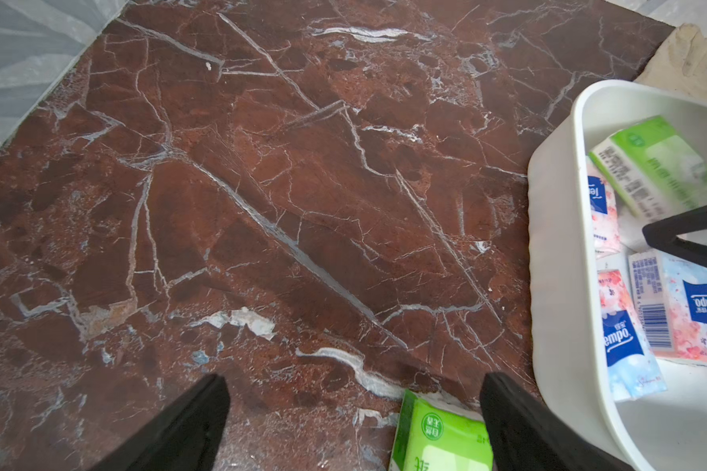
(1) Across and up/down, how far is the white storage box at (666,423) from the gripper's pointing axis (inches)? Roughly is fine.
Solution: right: 9; down: 4
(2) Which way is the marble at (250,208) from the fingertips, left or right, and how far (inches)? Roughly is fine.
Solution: left: 3
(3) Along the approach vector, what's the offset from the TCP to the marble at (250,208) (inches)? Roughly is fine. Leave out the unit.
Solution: 5
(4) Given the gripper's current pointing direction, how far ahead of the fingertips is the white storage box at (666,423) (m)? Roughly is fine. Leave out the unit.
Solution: 0.05
